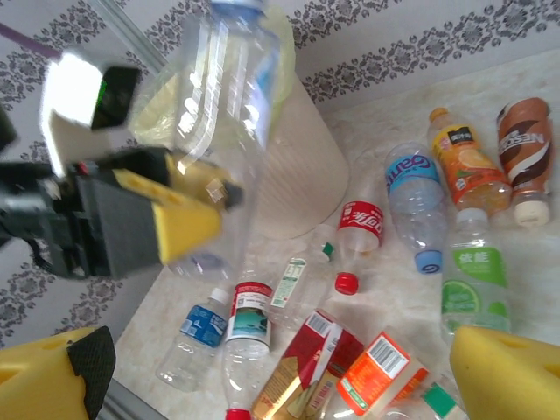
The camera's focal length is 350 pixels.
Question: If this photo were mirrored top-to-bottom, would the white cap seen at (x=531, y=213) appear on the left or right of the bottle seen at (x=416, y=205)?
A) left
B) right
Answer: B)

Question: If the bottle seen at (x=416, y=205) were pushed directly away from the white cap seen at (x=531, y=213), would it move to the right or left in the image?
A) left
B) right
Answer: A)

